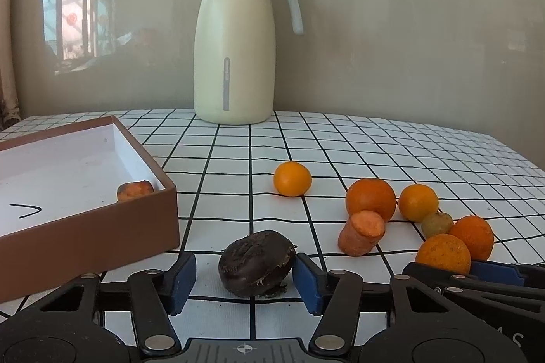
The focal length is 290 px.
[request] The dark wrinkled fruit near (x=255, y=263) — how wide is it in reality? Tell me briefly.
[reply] To fit around the dark wrinkled fruit near (x=255, y=263), the fingers should spread 4.3 cm.
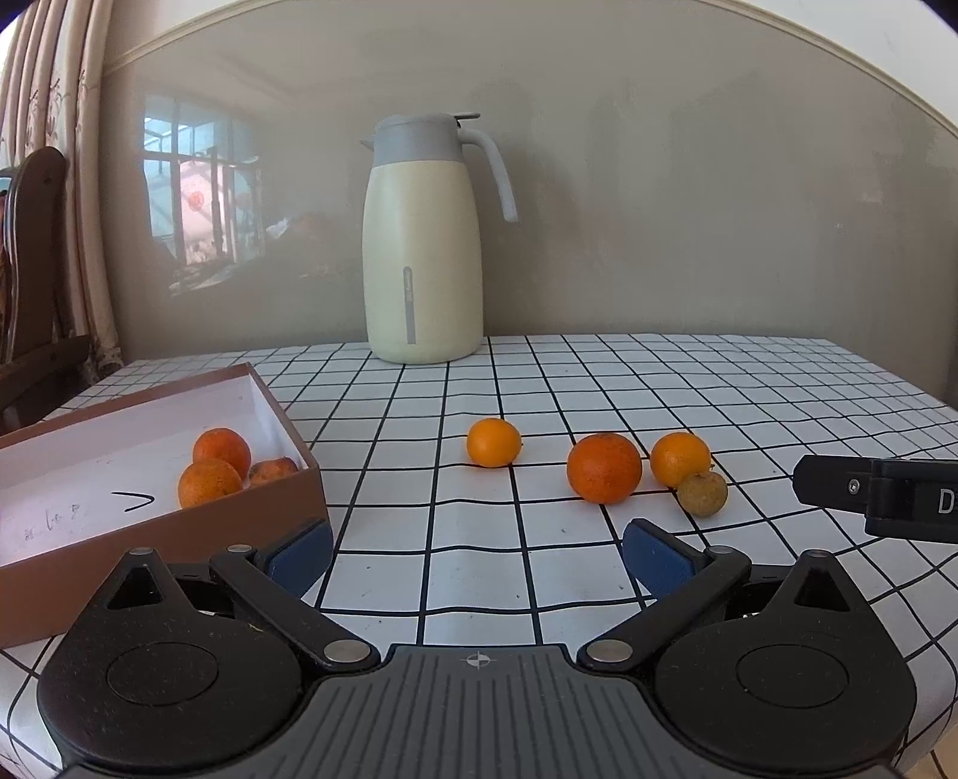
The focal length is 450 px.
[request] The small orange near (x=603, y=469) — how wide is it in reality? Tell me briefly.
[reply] To fit around the small orange near (x=603, y=469), the fingers should spread 4.2 cm.
